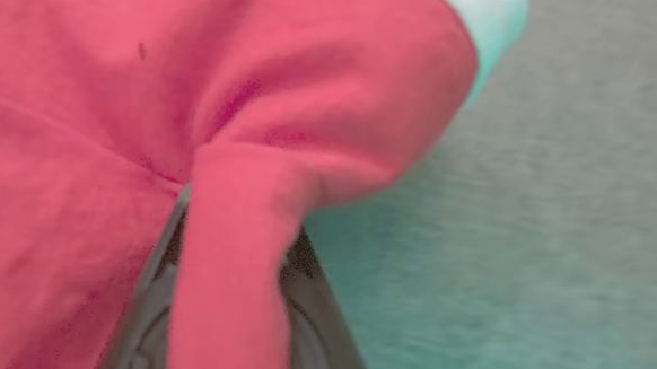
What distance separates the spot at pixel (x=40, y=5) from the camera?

10.8 cm

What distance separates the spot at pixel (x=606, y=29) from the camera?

15.7 cm

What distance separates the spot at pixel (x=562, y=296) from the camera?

11.3 cm

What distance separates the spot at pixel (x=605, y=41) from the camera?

15.4 cm

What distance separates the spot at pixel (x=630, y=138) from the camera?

13.6 cm

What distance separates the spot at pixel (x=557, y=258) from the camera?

11.7 cm

